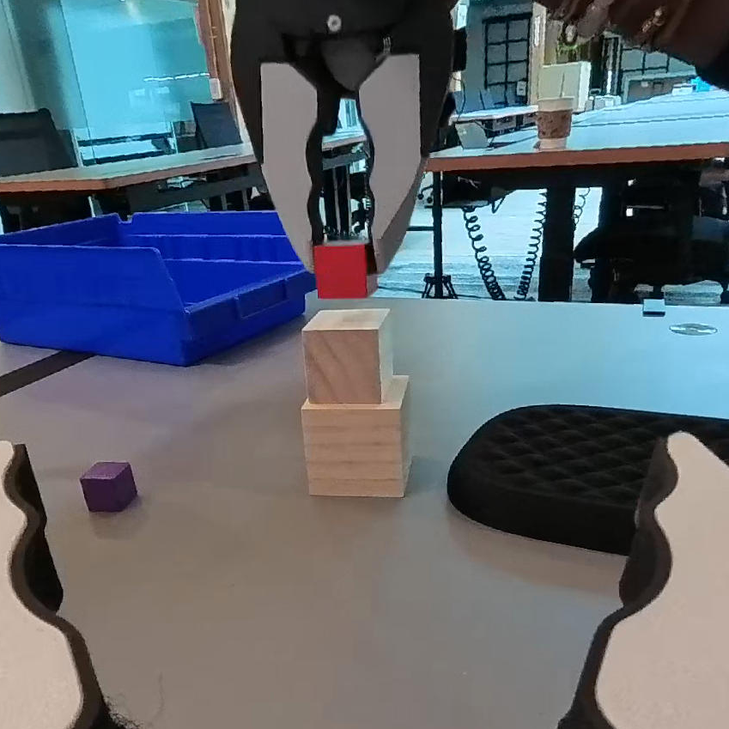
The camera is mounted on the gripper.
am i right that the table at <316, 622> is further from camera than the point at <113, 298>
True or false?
false
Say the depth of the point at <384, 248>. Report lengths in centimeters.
It's about 33.9 centimeters away.
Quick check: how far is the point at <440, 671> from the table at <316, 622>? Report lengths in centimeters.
I get 5.6 centimeters.
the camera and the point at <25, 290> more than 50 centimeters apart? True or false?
true
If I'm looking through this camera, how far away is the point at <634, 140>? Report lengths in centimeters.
181.2 centimeters or so.
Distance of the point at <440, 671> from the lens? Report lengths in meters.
Approximately 0.234 meters.
